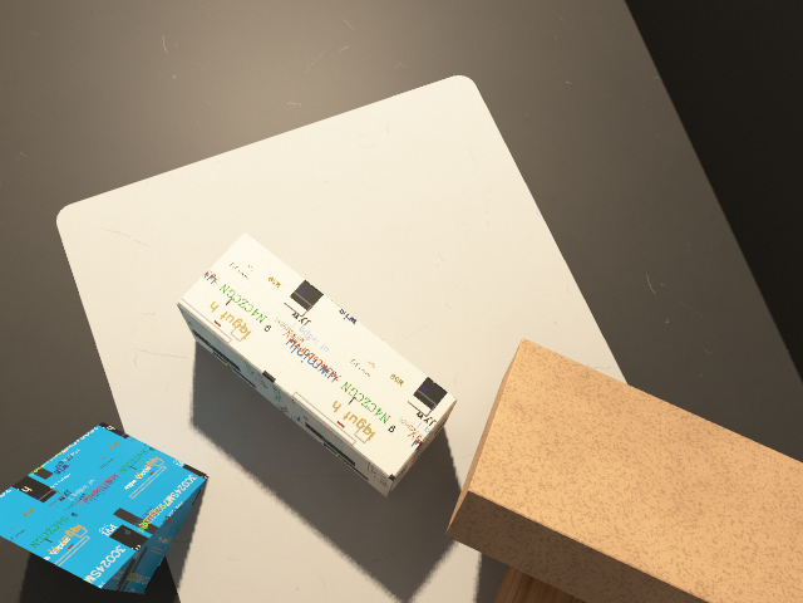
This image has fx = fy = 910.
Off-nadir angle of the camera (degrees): 20
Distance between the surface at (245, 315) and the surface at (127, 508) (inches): 3.6
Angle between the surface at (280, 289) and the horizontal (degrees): 0
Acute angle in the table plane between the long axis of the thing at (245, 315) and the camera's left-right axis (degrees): 39
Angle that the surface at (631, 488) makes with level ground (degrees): 36
